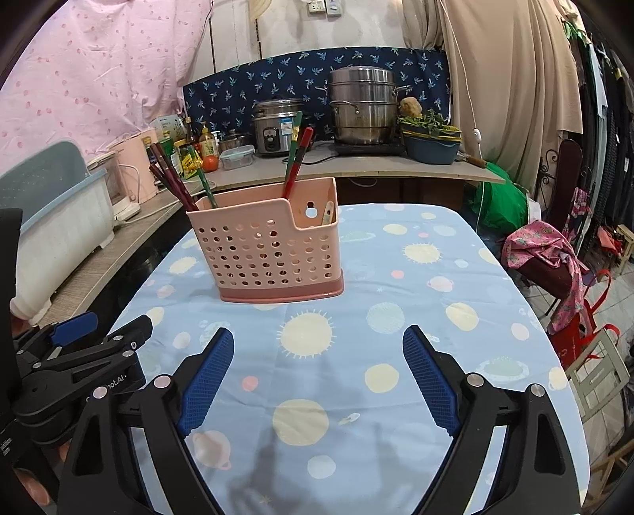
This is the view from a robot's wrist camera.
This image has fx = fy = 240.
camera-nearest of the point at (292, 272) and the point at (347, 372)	point at (347, 372)
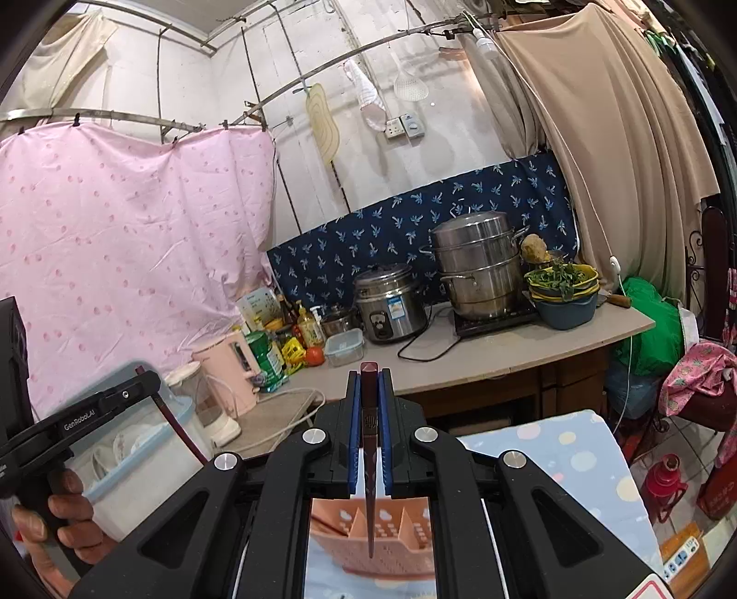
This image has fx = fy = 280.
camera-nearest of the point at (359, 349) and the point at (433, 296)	point at (359, 349)
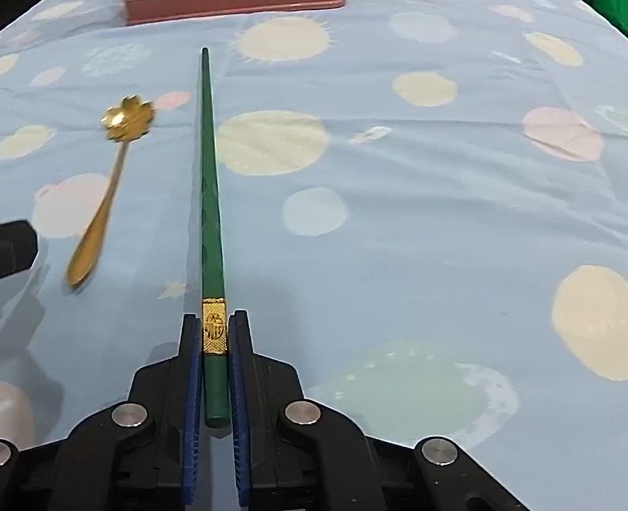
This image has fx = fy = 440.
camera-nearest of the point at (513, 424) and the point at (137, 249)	point at (513, 424)
